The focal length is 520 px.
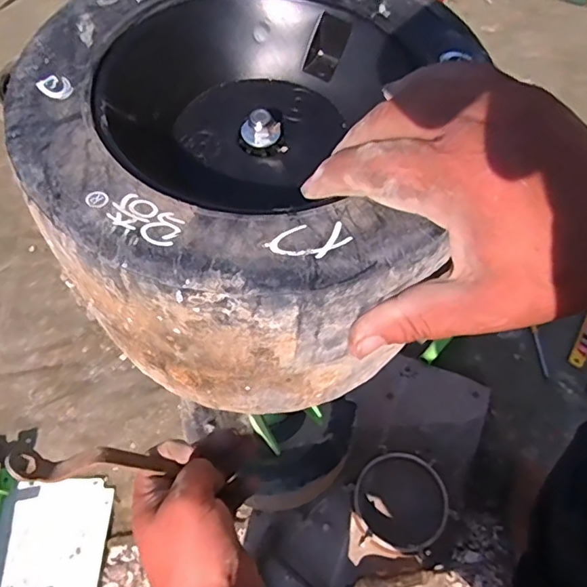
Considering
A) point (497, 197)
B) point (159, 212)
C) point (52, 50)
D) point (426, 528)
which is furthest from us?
point (426, 528)

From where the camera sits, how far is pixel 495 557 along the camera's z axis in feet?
2.61

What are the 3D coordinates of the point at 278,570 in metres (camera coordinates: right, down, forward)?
(-0.023, 0.412, 0.782)

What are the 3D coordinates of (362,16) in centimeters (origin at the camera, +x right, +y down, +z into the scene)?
(3.9, -15.7, 29.7)

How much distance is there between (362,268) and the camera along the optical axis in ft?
0.69

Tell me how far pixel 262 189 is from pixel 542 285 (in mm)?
150

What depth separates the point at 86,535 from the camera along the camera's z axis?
79.7cm

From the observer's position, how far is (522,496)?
2.757ft

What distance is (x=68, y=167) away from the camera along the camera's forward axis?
228 mm

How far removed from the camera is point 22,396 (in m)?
0.91

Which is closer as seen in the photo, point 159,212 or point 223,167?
point 159,212

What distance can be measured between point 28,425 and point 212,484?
673 millimetres

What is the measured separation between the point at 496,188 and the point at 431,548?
2.426 ft

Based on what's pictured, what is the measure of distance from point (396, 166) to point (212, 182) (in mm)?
119

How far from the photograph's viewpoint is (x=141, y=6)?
0.946 feet

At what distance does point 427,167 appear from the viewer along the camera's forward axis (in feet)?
0.67

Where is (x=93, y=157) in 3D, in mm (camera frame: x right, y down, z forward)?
(-89, -60, 234)

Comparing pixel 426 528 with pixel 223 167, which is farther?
pixel 426 528

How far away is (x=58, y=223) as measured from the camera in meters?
0.21

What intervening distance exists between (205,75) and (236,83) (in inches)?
0.75

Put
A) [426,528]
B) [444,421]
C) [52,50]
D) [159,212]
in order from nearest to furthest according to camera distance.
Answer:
[159,212]
[52,50]
[426,528]
[444,421]
